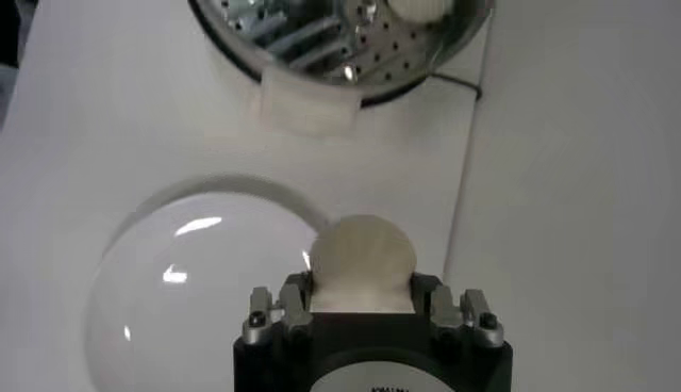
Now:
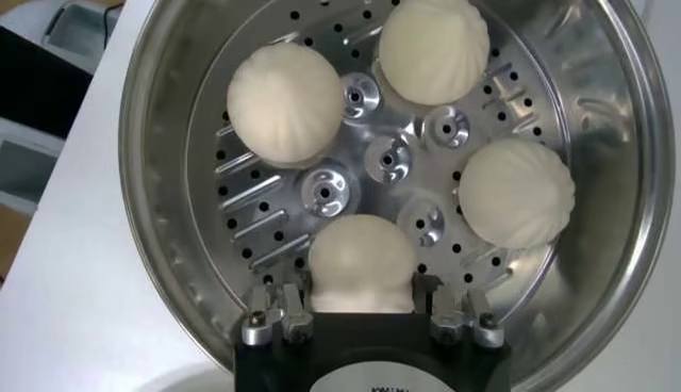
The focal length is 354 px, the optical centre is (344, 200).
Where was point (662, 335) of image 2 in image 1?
[534, 140]
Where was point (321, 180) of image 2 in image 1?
out of view
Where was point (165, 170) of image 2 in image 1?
out of view
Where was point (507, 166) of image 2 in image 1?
out of view
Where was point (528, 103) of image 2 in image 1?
out of view
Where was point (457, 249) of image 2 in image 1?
[385, 29]
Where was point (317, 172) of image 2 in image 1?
out of view
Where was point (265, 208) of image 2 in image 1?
out of view
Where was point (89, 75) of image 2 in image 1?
out of view
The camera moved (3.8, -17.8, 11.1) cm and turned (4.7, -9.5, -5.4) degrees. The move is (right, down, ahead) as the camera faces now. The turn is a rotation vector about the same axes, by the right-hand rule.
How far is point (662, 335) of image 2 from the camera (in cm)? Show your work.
In image 1: (534, 140)
Lens distortion: small
Without the rotation = (534, 140) rotated by (-4.7, 9.5, 5.4) degrees = (620, 187)
Shift in y = 187 - 335 = -148 px
Pixels from centre = 187 - 200 = -13 px
Depth = (focal length * move down - pixels from centre * move ahead) / shift = (354 * (-17.8) - (-13) * 11.1) / (-148) = (-6301.2 - (-144.3)) / (-148) = -6156.9 / (-148) = 41.6 cm
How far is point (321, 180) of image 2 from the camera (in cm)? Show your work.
In image 1: out of view, so can't triangulate
Estimated depth ~ 24.9 cm
